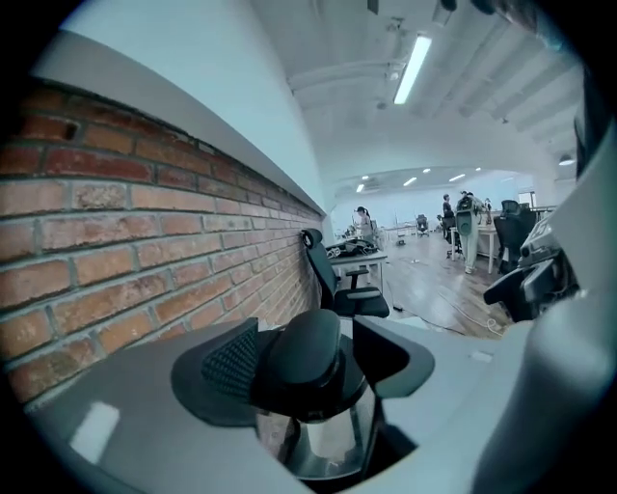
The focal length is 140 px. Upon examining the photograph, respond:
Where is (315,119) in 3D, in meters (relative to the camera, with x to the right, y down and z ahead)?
(0.157, -2.290, 2.065)

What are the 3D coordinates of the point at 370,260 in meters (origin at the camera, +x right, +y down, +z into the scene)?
(0.685, 0.131, 1.486)

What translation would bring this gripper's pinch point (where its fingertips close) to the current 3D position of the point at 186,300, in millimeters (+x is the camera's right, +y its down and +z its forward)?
(-280, 64, 154)

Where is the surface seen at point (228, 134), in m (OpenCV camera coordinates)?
(-0.209, -0.307, 0.304)

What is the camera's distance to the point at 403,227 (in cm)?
437.5

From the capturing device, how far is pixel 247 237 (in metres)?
0.531

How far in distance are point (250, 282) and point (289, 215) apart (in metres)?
0.649

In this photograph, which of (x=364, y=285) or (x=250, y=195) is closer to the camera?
(x=250, y=195)

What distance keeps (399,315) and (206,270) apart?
1948mm

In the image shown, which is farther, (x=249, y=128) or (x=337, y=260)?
(x=337, y=260)

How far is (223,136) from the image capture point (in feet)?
0.997

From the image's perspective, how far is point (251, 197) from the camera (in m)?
0.583

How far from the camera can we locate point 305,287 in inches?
45.64

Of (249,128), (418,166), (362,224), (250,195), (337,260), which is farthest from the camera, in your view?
(362,224)

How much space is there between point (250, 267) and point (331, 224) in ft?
8.214

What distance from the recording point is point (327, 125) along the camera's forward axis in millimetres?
2292

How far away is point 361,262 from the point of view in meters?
1.519

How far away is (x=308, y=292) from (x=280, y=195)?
2.706ft

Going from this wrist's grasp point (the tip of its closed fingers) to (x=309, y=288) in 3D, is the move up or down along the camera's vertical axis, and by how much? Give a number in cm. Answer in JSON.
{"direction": "down", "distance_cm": 31.0}

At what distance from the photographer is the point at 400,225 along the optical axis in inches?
174.34

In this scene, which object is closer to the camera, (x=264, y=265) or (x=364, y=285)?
(x=264, y=265)

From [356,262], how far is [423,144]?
3.012 meters

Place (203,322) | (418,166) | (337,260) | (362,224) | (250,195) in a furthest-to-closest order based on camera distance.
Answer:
(362,224) > (418,166) > (337,260) > (250,195) > (203,322)

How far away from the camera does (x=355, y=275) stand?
1.461 m

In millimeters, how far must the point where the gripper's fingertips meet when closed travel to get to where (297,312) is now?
888

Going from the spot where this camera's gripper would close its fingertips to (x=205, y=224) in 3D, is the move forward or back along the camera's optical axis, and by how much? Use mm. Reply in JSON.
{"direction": "forward", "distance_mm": 241}

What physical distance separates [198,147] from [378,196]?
5205mm
